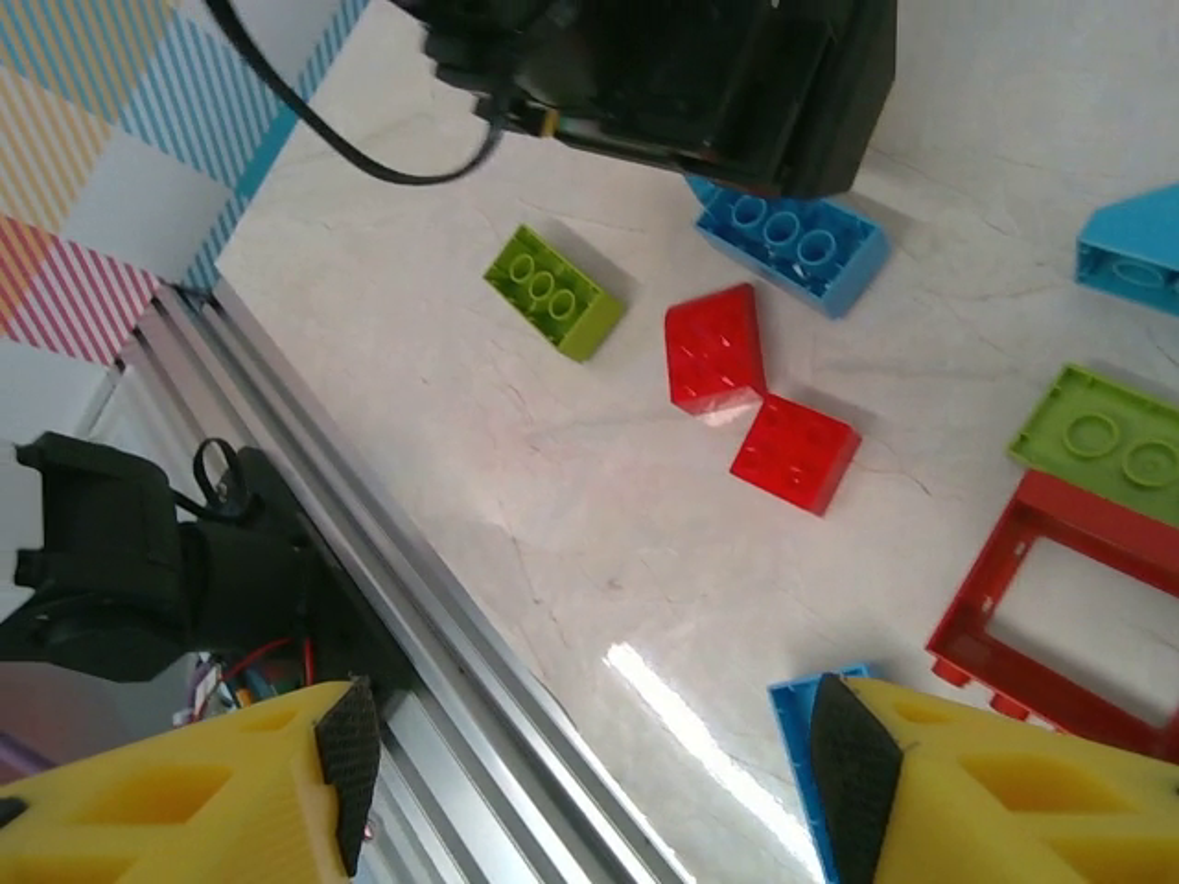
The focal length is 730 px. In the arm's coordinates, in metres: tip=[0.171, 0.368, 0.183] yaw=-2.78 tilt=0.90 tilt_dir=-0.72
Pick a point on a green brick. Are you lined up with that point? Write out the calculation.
Green brick: pixel (1106, 415)
Going straight down, the gripper lands at: (865, 685)
Offset right in the picture ≈ 0.078 m
Offset up in the picture ≈ 0.074 m
Picture right, in the arm's axes = (cos(yaw), sin(yaw)) = (cos(-2.78), sin(-2.78)) = (-0.935, -0.354)
Picture up, in the arm's axes = (-sin(yaw), cos(yaw)) = (0.354, -0.935)
Move = offset right · picture right + offset up · picture up = 0.078 · (-0.935, -0.354) + 0.074 · (0.354, -0.935) = (-0.047, -0.097) m
New position = tip + move = (0.171, 0.368) + (-0.047, -0.097) = (0.124, 0.271) m
Length of the move = √((-0.047)² + (-0.097)²) = 0.108 m
Lined up (within 0.02 m)? 0.108 ≥ 0.02, so no
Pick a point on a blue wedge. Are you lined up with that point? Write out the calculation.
Blue wedge: pixel (1133, 249)
Going straight down, the gripper lands at: (865, 685)
Offset right in the picture ≈ 0.090 m
Offset up in the picture ≈ 0.111 m
Picture right, in the arm's axes = (cos(yaw), sin(yaw)) = (cos(-2.78), sin(-2.78)) = (-0.935, -0.354)
Picture up, in the arm's axes = (-sin(yaw), cos(yaw)) = (0.354, -0.935)
Move = offset right · picture right + offset up · picture up = 0.090 · (-0.935, -0.354) + 0.111 · (0.354, -0.935) = (-0.045, -0.136) m
New position = tip + move = (0.171, 0.368) + (-0.045, -0.136) = (0.126, 0.232) m
Length of the move = √((-0.045)² + (-0.136)²) = 0.143 m
Lined up (within 0.02 m)? 0.143 ≥ 0.02, so no
